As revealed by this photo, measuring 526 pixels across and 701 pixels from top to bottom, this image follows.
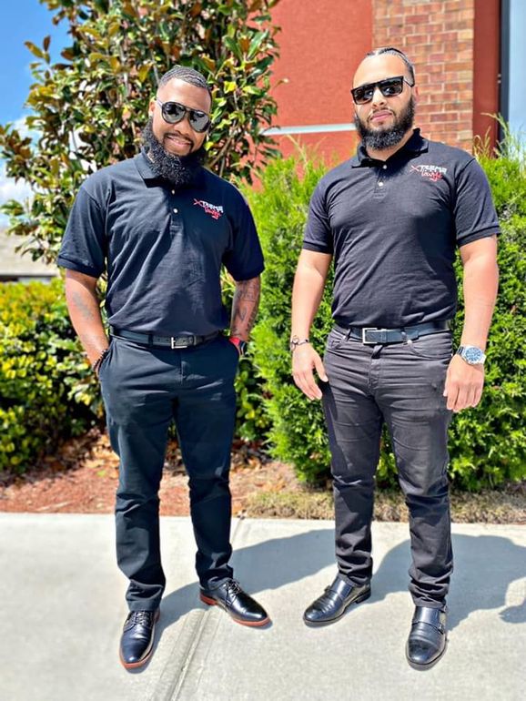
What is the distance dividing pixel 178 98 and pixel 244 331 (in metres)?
1.01

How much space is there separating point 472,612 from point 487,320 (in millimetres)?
1313

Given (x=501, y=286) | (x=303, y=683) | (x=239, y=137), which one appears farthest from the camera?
(x=239, y=137)

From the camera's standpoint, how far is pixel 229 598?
2.68m

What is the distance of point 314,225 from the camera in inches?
102

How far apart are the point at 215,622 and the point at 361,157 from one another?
6.67 feet

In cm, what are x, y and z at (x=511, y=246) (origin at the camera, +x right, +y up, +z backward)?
(135, 56, -331)

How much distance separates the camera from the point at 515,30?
638cm

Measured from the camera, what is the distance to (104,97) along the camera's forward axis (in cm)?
420

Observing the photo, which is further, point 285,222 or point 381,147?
point 285,222

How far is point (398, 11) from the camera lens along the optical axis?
5543 mm

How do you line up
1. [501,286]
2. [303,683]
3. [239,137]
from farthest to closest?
[239,137], [501,286], [303,683]

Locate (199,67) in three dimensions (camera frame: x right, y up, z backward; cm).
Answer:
(-41, 184, -399)

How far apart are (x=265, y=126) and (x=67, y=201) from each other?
3.00 m

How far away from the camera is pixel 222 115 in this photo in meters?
3.96

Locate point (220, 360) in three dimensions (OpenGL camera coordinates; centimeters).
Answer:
(-18, -4, -253)

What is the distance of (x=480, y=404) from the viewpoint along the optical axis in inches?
135

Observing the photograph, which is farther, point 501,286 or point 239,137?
point 239,137

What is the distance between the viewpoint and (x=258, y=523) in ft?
11.7

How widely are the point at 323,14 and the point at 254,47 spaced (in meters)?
3.01

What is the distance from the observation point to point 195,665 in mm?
2371

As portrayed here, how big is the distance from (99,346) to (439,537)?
1.55m

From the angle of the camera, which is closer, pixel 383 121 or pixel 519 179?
pixel 383 121
